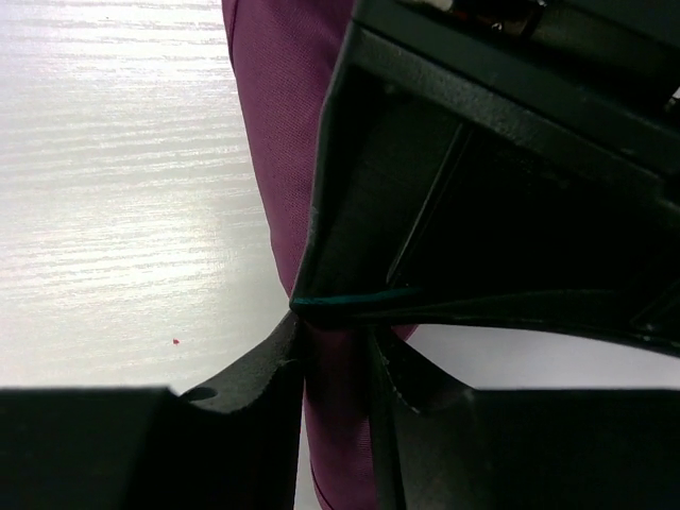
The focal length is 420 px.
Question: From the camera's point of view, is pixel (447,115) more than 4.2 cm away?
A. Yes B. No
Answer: A. Yes

